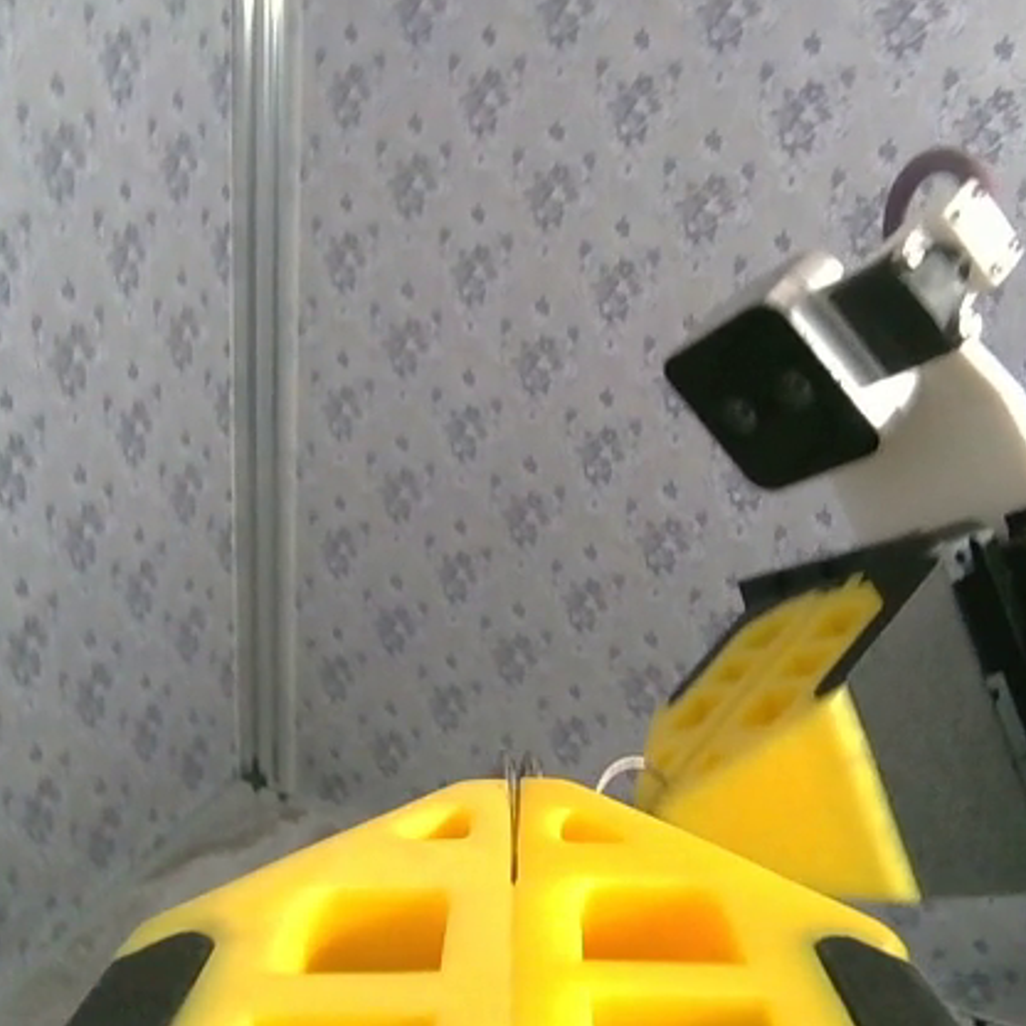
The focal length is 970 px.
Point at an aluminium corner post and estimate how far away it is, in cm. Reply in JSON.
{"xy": [265, 326], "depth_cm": 82.6}
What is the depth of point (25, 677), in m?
0.668
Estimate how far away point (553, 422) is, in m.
0.777
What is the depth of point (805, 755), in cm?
15.5
